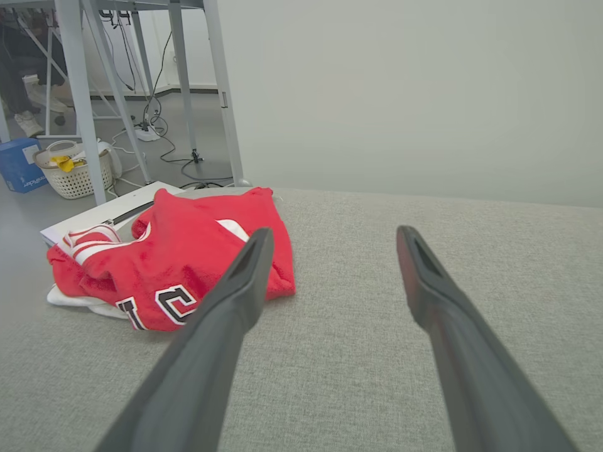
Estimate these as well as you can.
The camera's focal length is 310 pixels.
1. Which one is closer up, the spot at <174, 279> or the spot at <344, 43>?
The spot at <174, 279>
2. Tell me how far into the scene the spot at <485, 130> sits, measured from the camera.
Approx. 56.3 cm
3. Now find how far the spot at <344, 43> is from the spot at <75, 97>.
Approx. 76.4 cm
